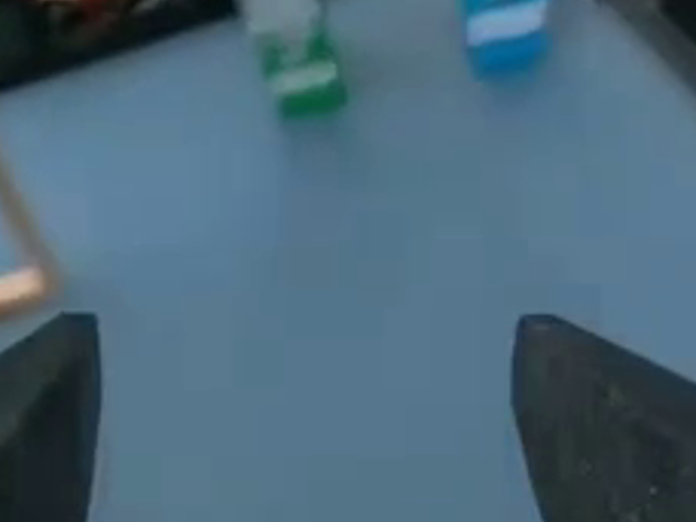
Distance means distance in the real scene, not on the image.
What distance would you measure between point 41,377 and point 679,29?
2.458 feet

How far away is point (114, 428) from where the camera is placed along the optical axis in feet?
1.450

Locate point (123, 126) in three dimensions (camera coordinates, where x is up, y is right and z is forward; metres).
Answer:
(0.083, -0.140, 0.600)

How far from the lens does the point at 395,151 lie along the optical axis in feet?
1.770

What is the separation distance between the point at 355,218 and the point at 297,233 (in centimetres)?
3.0

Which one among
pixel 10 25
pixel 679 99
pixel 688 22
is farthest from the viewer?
pixel 688 22

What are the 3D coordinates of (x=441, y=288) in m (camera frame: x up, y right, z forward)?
(-0.012, 0.041, 0.465)

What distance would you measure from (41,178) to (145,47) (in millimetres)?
134

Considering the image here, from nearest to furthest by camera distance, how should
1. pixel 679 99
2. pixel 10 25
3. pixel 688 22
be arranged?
pixel 679 99
pixel 10 25
pixel 688 22

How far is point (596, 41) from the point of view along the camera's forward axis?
0.573 m

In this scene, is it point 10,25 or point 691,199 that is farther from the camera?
point 10,25

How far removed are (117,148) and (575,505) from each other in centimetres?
52.3

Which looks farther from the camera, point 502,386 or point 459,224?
point 459,224

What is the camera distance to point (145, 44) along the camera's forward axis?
66.3cm

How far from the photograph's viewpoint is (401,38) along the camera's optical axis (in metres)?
0.610

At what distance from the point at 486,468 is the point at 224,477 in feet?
0.348

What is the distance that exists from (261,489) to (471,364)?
4.04 inches

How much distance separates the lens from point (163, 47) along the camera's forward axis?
65.7 centimetres

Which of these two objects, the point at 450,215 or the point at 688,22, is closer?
the point at 450,215

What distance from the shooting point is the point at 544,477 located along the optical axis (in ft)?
0.333

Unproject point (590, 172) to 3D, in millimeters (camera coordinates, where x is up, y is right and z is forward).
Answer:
(44, 117, 501)

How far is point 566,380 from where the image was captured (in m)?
0.096

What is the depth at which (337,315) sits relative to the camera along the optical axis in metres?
0.465
